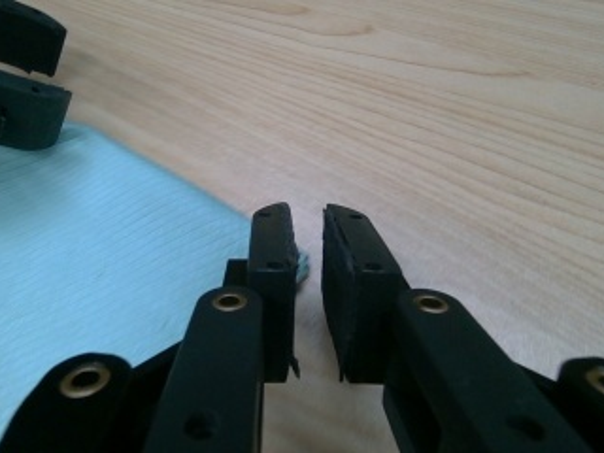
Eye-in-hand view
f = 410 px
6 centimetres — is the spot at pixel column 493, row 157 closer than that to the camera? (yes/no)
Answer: no
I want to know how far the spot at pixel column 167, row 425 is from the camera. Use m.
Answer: 0.044 metres
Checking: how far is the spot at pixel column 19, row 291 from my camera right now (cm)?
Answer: 12.3 centimetres
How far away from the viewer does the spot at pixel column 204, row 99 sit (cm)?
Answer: 16.4 centimetres
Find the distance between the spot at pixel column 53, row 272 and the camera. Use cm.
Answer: 12.6 centimetres
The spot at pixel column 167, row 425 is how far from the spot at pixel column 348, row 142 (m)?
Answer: 0.120 metres
